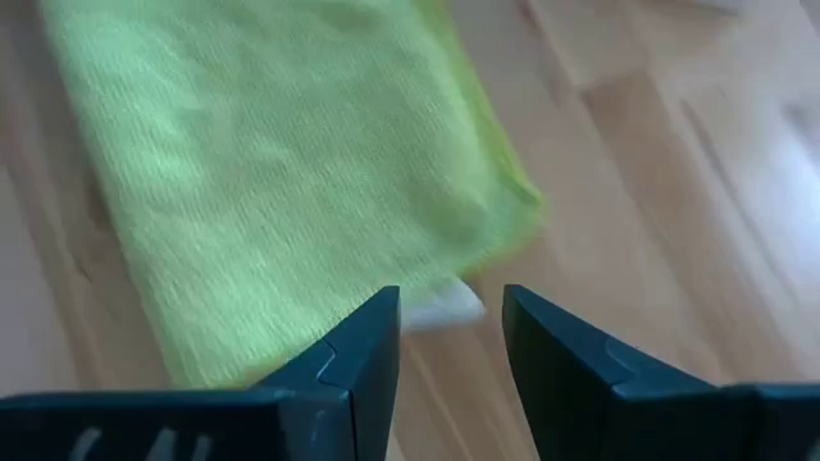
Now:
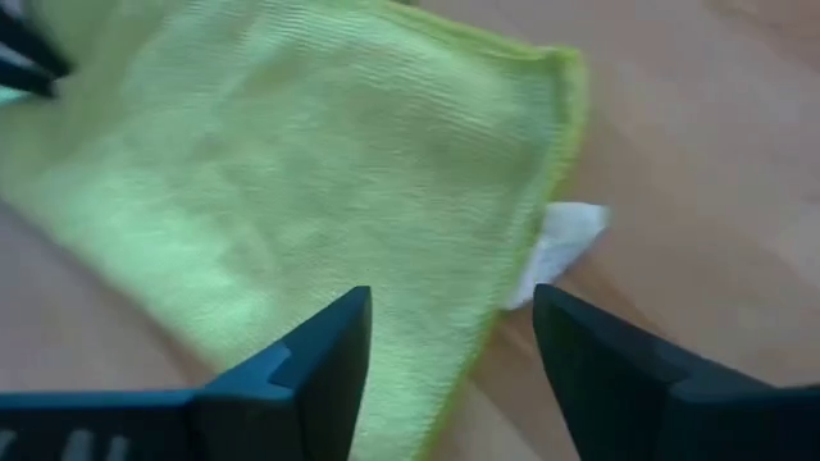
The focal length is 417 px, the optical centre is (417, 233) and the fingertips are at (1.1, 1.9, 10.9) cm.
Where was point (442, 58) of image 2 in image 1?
[464, 125]
